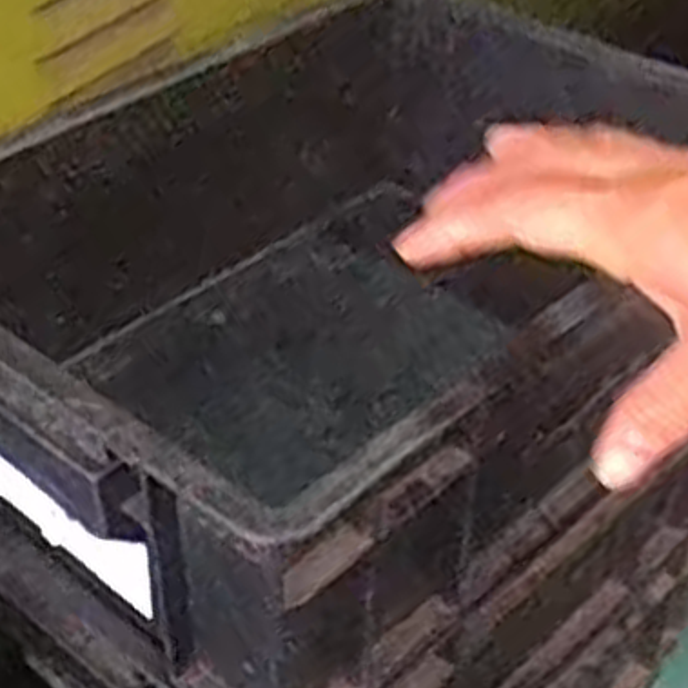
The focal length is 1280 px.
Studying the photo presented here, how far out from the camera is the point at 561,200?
0.362 metres

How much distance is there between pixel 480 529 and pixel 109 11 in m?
0.295

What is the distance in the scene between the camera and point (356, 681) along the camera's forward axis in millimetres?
428

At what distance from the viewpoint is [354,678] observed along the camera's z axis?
0.427 metres

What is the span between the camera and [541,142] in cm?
40.4

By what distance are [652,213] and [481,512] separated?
0.497 feet

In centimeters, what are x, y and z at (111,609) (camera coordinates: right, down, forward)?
(-8.4, 9.6, 45.7)

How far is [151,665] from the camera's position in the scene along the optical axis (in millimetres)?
445

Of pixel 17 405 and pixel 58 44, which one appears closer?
pixel 17 405

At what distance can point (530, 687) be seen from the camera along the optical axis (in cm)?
59.2

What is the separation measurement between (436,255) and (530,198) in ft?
0.125

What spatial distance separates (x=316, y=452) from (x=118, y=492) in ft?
0.559

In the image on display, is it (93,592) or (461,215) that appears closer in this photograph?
(461,215)

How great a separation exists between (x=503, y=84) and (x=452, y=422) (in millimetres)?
274

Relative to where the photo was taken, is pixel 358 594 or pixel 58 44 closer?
pixel 358 594

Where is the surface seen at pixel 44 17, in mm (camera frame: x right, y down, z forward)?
(-128, -139, 549)

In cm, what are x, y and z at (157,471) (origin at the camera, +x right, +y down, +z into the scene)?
(-5.4, 3.7, 36.7)

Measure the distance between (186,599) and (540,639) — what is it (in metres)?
0.215

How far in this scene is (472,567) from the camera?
465mm

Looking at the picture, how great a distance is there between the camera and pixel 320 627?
40.7cm

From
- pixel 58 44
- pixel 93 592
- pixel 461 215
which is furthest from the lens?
pixel 58 44

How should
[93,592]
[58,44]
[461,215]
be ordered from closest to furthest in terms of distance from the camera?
[461,215] → [93,592] → [58,44]

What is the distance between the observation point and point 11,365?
0.406 metres
